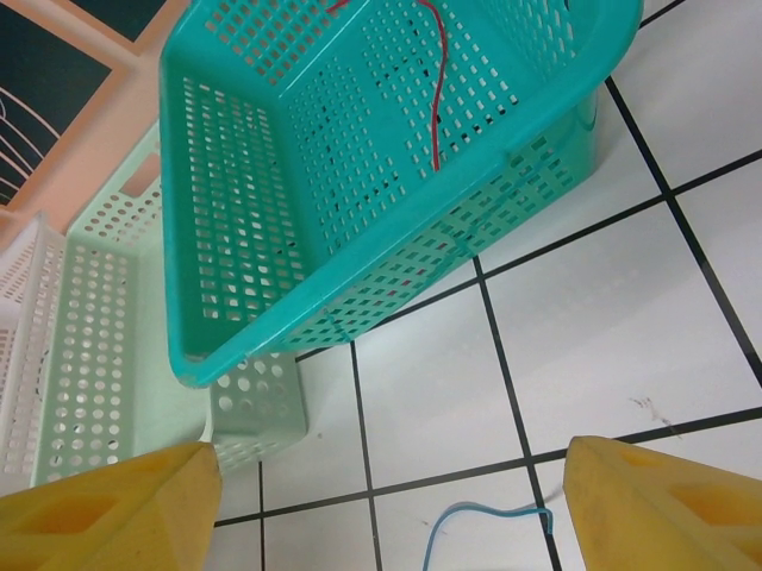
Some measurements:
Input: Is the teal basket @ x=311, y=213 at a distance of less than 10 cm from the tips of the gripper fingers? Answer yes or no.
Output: No.
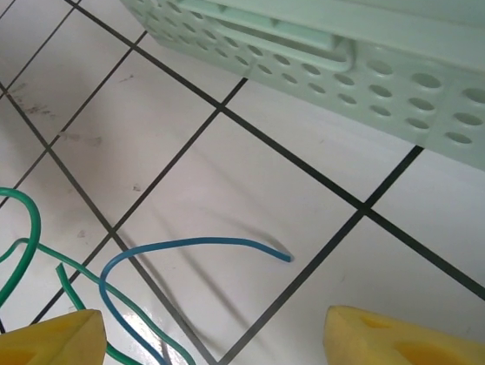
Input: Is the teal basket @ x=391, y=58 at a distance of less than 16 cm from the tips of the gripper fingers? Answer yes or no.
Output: Yes.
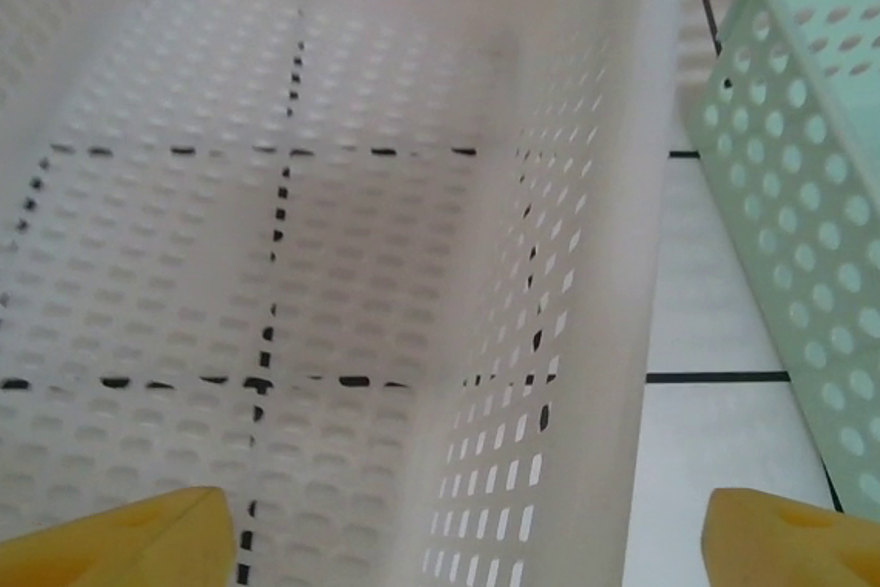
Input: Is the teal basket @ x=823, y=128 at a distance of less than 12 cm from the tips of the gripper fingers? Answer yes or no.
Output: No.
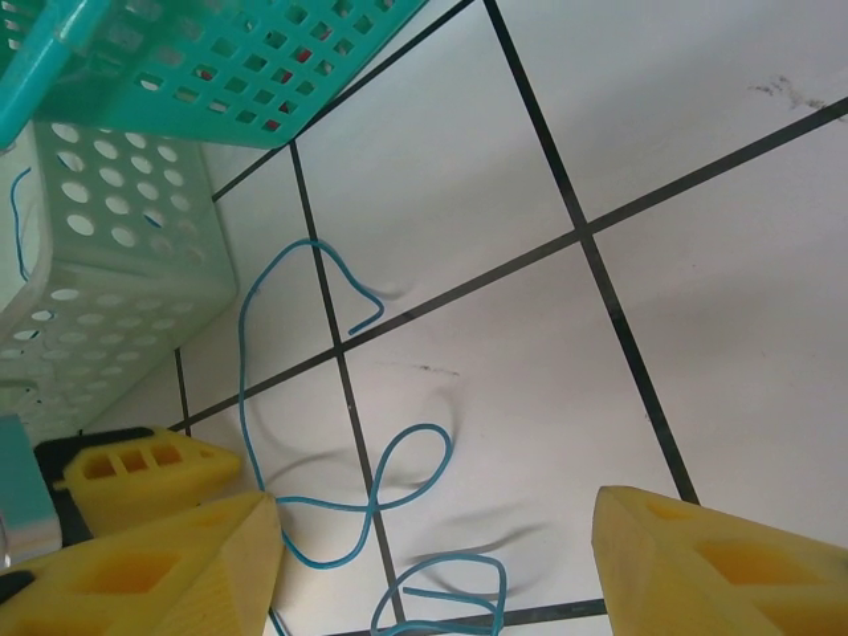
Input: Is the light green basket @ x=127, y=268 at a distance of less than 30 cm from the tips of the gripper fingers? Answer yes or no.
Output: Yes.
